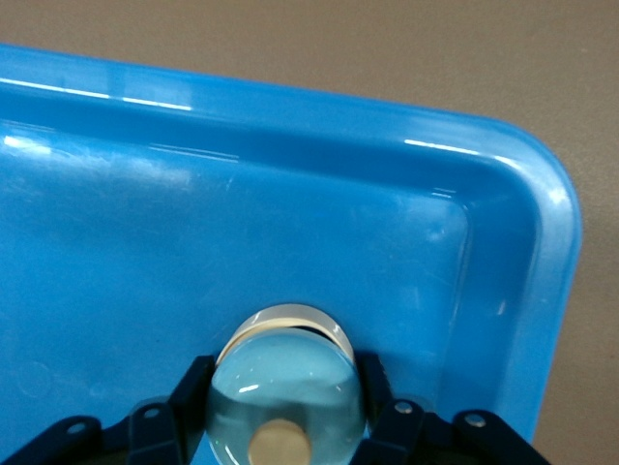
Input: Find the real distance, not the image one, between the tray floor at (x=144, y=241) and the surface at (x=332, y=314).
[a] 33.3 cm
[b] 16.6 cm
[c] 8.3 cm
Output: [c] 8.3 cm
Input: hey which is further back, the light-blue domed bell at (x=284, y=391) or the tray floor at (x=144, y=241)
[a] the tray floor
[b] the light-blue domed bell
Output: [a] the tray floor
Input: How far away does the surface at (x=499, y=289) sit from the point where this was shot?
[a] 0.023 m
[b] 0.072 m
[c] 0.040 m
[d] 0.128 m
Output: [d] 0.128 m
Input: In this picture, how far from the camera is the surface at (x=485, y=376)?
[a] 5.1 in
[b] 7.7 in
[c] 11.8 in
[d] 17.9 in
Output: [a] 5.1 in
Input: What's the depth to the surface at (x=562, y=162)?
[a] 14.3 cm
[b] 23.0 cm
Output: [a] 14.3 cm
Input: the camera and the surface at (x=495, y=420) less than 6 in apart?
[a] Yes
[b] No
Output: [a] Yes
